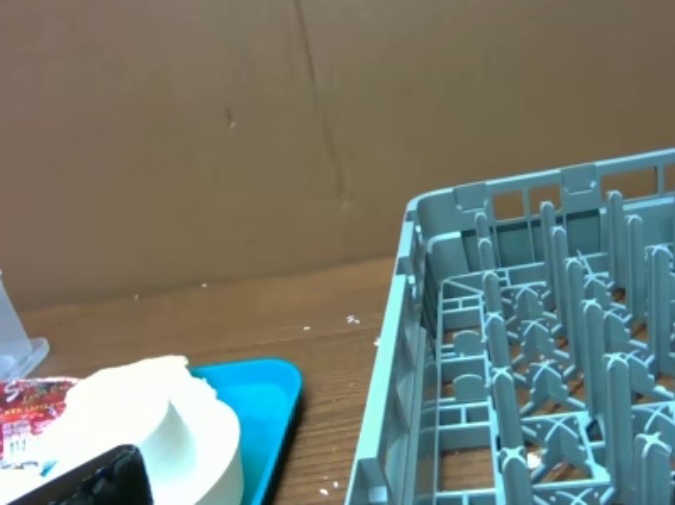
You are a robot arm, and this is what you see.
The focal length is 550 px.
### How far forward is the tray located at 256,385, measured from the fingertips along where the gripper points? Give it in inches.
12.0 inches

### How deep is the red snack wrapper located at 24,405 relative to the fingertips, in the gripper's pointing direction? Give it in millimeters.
266 millimeters

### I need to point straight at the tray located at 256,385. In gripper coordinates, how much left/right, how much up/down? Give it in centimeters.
Left: 12.9 centimeters; down: 20.2 centimeters

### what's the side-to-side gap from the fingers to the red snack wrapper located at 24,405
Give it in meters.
Left: 0.298 meters

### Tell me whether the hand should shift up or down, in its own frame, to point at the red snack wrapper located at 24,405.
Down

